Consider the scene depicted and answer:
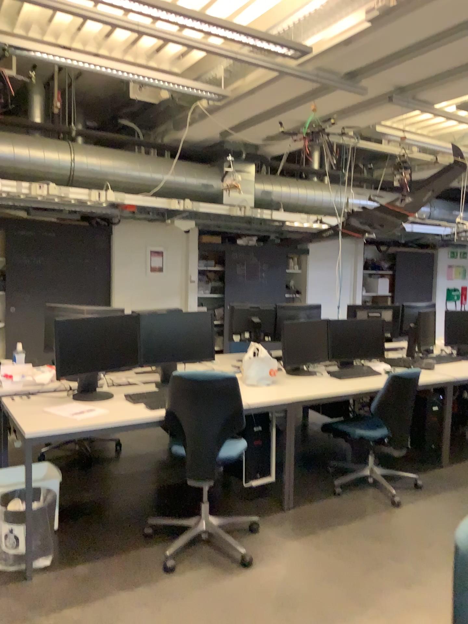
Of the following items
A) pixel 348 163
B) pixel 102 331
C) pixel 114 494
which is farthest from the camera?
pixel 348 163

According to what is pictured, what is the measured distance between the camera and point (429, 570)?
2.66 metres

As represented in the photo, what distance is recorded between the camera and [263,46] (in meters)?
2.96

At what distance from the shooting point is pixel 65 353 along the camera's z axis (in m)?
3.01

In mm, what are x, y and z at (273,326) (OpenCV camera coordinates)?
(353, 153, 4836)

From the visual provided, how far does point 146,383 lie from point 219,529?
1085mm

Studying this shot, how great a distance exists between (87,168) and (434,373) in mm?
3462

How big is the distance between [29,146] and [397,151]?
3043 millimetres

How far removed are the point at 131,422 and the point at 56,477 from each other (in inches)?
28.8

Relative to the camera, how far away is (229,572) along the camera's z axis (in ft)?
8.57

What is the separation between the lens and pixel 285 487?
341 cm

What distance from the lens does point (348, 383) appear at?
3732mm

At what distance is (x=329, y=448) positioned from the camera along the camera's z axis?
4.46m

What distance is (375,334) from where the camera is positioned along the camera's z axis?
4.53 m

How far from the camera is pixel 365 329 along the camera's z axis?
450 cm

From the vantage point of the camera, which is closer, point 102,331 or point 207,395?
point 207,395

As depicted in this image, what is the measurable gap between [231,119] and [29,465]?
9.98ft

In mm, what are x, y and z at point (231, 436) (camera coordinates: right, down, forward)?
(-19, 698, 2879)

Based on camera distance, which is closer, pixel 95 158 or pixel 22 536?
pixel 22 536

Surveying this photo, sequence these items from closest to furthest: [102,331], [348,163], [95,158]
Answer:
[102,331] → [348,163] → [95,158]

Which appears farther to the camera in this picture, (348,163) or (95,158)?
(95,158)

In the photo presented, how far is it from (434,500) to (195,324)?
202 centimetres

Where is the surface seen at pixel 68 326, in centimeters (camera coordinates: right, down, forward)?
(-97, 10, 303)
